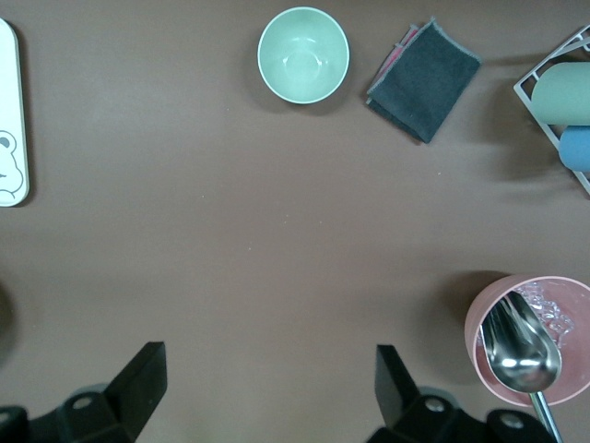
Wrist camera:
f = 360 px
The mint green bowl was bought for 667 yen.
Compute the depth of the surface at (436, 68) in camera coordinates.
about 19.8 inches
Please compute the straight-line distance between the pink bowl located at (475, 318) and the surface at (39, 282).
about 26.3 inches
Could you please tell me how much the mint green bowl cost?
The mint green bowl cost 667 yen.
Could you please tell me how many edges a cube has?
12 edges
The pink bowl located at (475, 318): less than 14 inches from camera?
no
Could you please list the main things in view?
Green bowl, folded dark cloth, pink container, metal spoon, white rack with rolled or cylindrical items, white object with a bear drawing, black gripper fingers
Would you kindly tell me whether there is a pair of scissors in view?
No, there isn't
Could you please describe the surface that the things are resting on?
A plain greyish-brown flat surface
From this vantage point, how far off is the surface at (285, 161)?
about 21.1 inches
